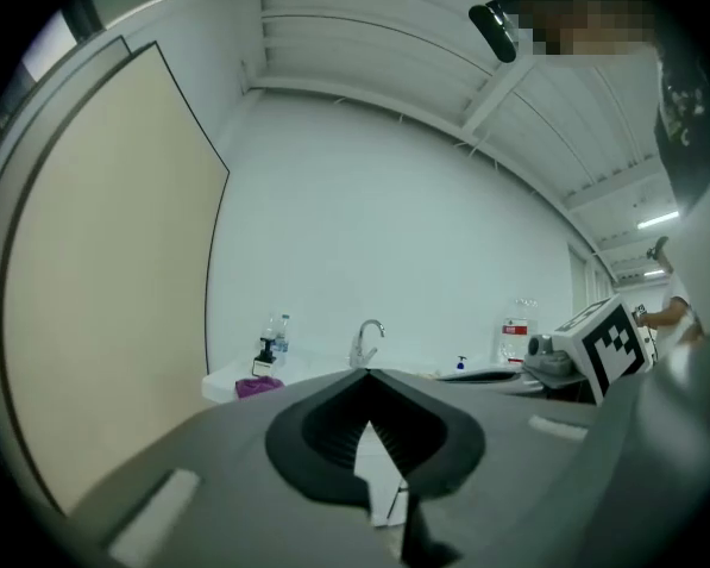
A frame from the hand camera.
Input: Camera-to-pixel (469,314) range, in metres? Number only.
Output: 1.136
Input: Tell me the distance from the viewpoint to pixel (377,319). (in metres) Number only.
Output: 1.007
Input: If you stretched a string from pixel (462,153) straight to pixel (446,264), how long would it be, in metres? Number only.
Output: 1.280
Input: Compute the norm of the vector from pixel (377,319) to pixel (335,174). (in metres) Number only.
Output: 0.972
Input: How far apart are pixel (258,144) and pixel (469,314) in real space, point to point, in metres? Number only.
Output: 1.945
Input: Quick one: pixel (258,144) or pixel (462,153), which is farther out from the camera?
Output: pixel (462,153)
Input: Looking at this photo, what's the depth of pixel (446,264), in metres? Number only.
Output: 1.146
